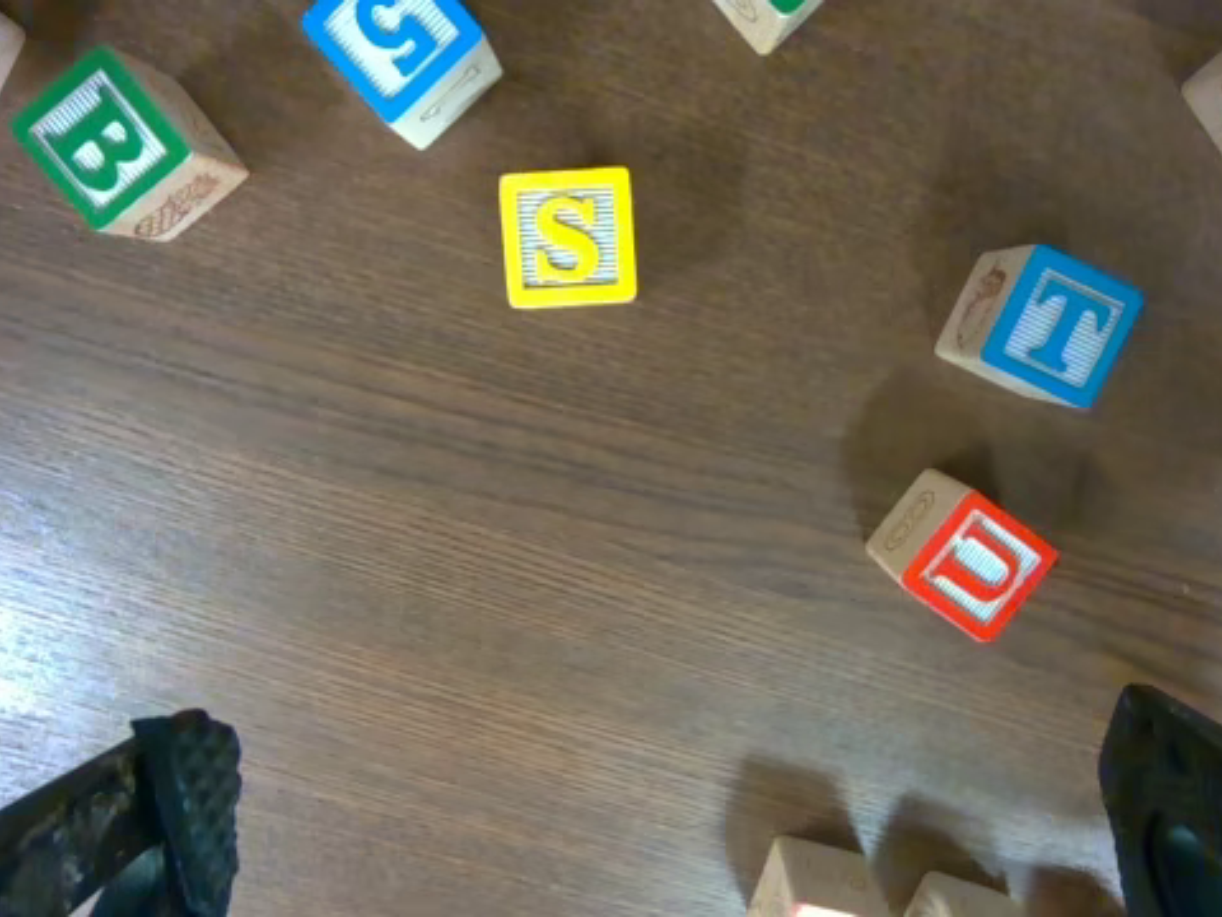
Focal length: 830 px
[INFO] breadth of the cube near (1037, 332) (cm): 4.0
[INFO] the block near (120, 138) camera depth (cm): 18.5
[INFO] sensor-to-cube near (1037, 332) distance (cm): 19.6
